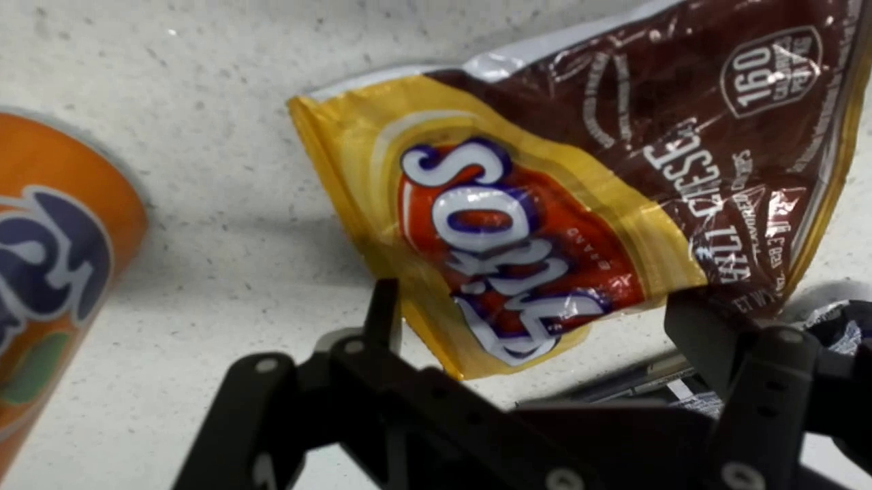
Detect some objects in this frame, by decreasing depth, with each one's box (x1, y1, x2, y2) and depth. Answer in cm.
- Fritos chip bag: [290, 0, 872, 378], 12.9 cm
- orange Fanta can: [0, 112, 147, 477], 12.3 cm

